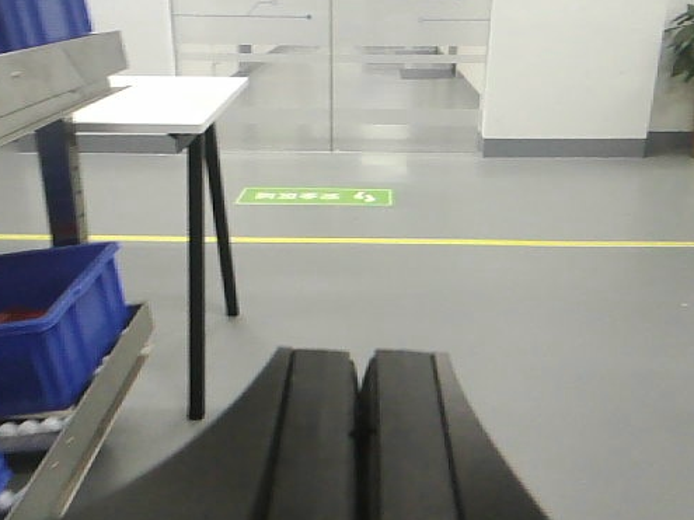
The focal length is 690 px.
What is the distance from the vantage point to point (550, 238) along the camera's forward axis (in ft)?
9.140

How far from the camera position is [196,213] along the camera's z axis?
1.648 metres

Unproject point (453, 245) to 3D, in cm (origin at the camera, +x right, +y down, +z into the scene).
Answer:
(42.1, -5.5, 273.7)

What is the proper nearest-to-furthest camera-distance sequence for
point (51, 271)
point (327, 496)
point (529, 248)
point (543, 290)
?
1. point (327, 496)
2. point (51, 271)
3. point (543, 290)
4. point (529, 248)

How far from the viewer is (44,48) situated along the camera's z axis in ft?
3.252

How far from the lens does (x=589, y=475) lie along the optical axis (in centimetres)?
152.4

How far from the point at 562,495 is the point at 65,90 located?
1.225 metres

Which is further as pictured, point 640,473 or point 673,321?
point 673,321

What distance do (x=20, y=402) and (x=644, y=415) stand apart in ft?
4.576

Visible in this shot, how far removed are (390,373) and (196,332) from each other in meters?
1.636

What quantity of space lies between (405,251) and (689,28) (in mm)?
2288

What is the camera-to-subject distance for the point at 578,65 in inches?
148.26

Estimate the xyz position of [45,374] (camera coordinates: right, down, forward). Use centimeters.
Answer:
(-49.4, 18.9, 114.8)

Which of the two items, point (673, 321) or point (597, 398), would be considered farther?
point (673, 321)

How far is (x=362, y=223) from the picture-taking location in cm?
293.0

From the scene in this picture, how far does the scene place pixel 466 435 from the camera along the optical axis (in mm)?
96

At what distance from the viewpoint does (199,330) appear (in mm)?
1694

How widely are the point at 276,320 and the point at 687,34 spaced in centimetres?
296.5

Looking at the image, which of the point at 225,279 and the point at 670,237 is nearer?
the point at 225,279

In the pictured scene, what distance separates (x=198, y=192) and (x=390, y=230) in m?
1.333

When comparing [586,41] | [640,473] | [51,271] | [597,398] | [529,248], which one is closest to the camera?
[51,271]

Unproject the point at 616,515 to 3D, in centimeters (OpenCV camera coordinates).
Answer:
(54.1, 51.3, 141.6)

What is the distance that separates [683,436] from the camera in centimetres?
165.0
